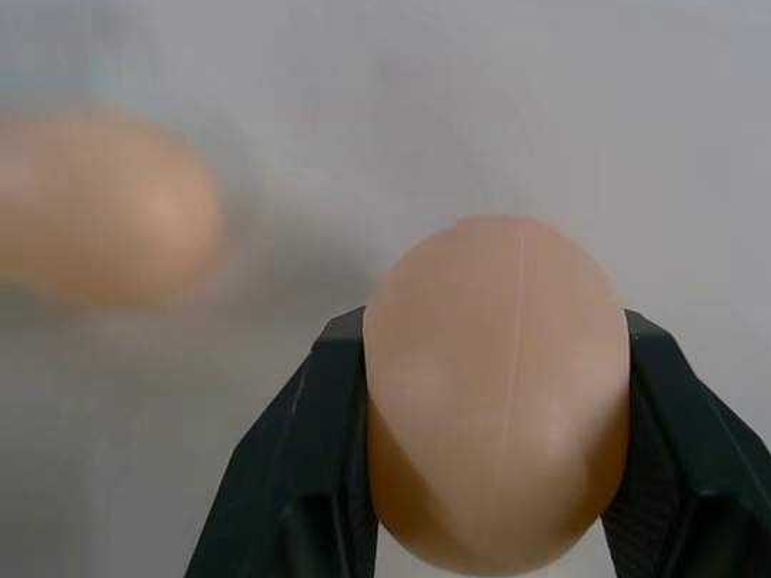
(1) wondering how long the egg near column 496, row 328 is
A rough figure will do. Use a full sentence.
Solution: The longest measurement of the egg near column 496, row 328 is around 2 inches.
(2) Quick one: is the egg near column 496, row 328 under 2 inches wide? (yes/no)
Solution: Yes
(3) Range to the egg near column 496, row 328? A rough figure will do. Use a full sentence.
Solution: Seen from the camera, the egg near column 496, row 328 lies at a depth of 3 inches.
